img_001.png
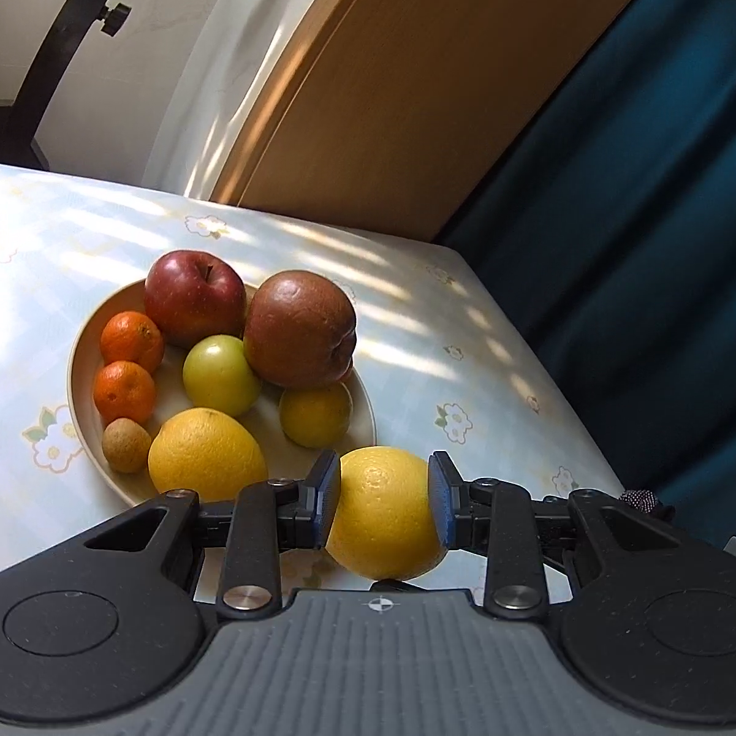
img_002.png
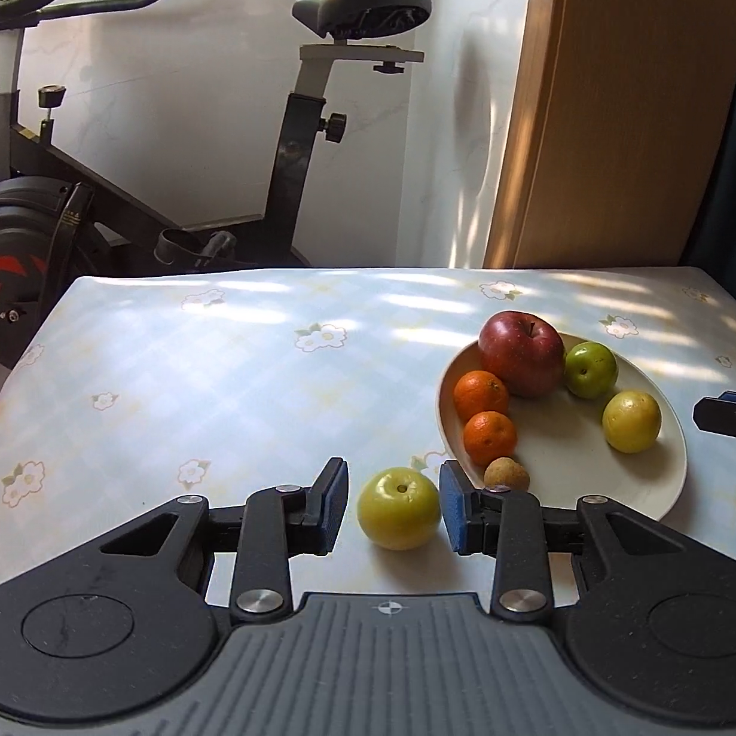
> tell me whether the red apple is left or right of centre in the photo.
right
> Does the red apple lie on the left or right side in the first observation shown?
left
